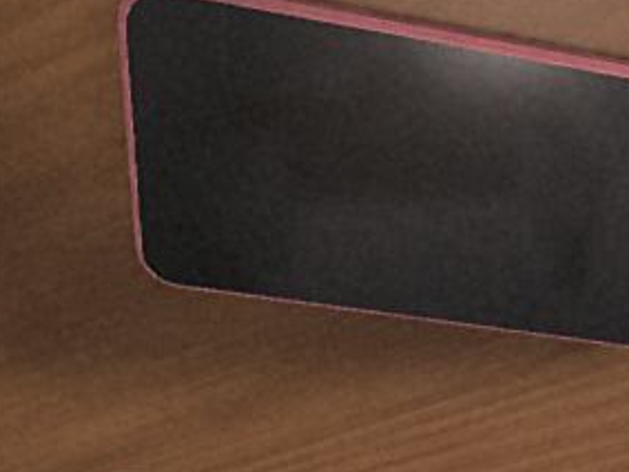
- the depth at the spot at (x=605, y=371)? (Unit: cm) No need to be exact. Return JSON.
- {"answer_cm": 18}
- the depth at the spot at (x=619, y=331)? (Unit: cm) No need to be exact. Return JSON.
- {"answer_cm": 16}
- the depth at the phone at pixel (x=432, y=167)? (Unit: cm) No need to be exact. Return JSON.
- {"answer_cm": 15}
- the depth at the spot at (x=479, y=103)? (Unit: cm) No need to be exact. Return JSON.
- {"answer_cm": 14}
